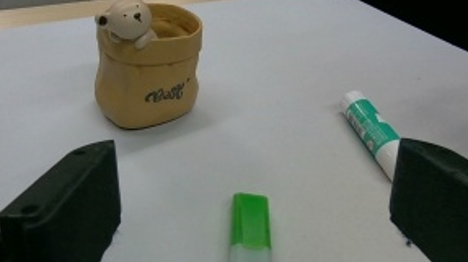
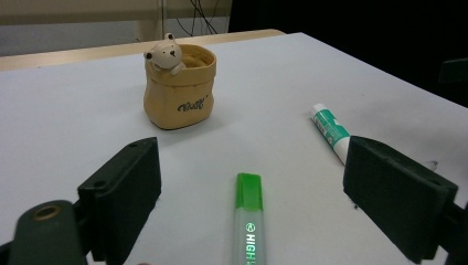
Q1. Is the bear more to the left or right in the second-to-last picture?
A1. Left.

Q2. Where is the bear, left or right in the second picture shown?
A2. Left.

